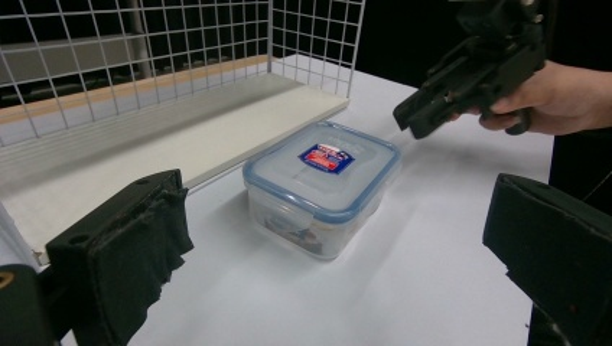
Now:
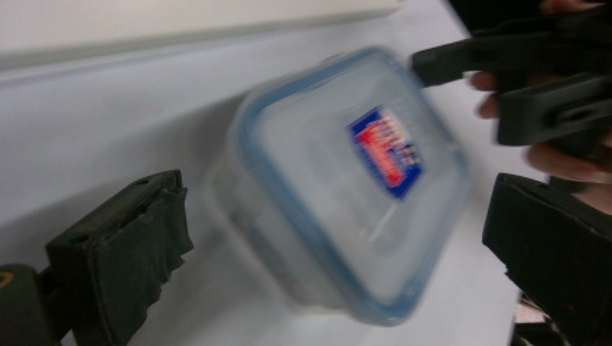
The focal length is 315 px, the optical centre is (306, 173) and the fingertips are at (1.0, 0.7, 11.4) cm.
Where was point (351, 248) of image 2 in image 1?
[311, 196]
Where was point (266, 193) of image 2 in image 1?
[262, 189]
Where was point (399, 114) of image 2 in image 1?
[330, 143]
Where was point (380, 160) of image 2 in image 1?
[321, 162]
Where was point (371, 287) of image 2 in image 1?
[329, 207]
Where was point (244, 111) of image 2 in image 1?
[245, 168]
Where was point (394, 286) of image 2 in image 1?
[345, 204]
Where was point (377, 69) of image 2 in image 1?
[316, 130]
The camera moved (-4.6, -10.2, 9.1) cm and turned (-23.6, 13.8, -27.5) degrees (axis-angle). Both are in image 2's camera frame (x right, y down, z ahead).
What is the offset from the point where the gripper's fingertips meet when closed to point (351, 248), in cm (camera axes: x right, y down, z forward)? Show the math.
Same point in image 1: (311, 196)
Lens distortion: small
With the camera's turn undone = (311, 196) rotated by (23.6, -13.8, 27.5) degrees = (255, 46)
Shift in y = 46 - 248 = -202 px
Pixels from centre = 46 - 173 = -127 px
Depth = (focal length * move down - pixels from centre * move ahead) / shift = (315 * (-10.2) - (-127) * 9.1) / (-202) = (-3213 - (-1155.7)) / (-202) = -2057.3 / (-202) = 10.2 cm
Right of the camera = (x - centre x) * depth / focal length = (351 - 306) * 10.2 / 315 = 1.5 cm
Down from the camera = (y - centre y) * depth / focal length = (248 - 173) * 10.2 / 315 = 2.4 cm
From the fingertips = (right, down, depth) - fingertips = (1.5, 2.4, 10.2) - (1.0, 0.7, 11.4) = (0.5, 1.7, -1.2) cm
Between the fingers? maybe
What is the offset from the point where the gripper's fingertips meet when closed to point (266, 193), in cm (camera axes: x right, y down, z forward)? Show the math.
Same point in image 1: (262, 189)
Lens distortion: small
With the camera's turn undone = (262, 189) rotated by (23.6, -13.8, 27.5) degrees = (206, 8)
Shift in y = 8 - 193 = -185 px
Pixels from centre = 8 - 173 = -165 px
Depth = (focal length * move down - pixels from centre * move ahead) / shift = (315 * (-10.2) - (-165) * 9.1) / (-185) = (-3213 - (-1501.5)) / (-185) = -1711.5 / (-185) = 9.3 cm
Right of the camera = (x - centre x) * depth / focal length = (266 - 306) * 9.3 / 315 = -1.2 cm
Down from the camera = (y - centre y) * depth / focal length = (193 - 173) * 9.3 / 315 = 0.6 cm
From the fingertips = (right, down, depth) - fingertips = (-1.2, 0.6, 9.3) - (1.0, 0.7, 11.4) = (-2.2, -0.1, -2.1) cm
Between the fingers? maybe
